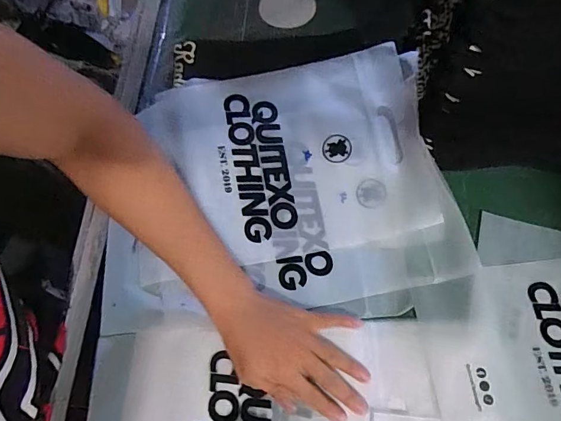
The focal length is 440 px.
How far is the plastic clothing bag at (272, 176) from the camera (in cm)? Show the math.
Opposite edges: (140, 122), (414, 68)
True size ~ 34.4 cm
Size in the image = sqrt((414 - 140)**2 + (122 - 68)**2) = 279 px
Depth = focal length * true size / size in the image = 440 * 34.4 / 279 = 54.3 cm
